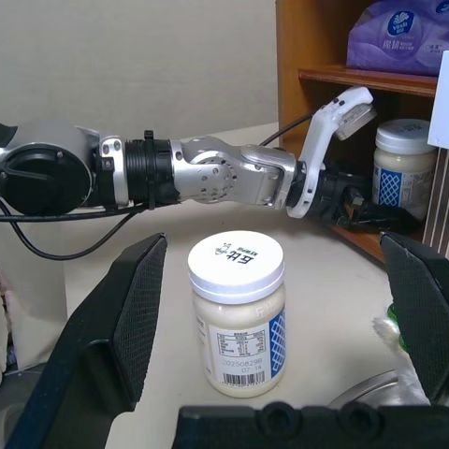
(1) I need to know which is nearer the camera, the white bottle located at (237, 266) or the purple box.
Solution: white bottle
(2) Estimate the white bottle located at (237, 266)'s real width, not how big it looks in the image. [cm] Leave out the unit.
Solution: 5.0
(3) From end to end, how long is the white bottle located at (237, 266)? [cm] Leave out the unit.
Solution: 10.0
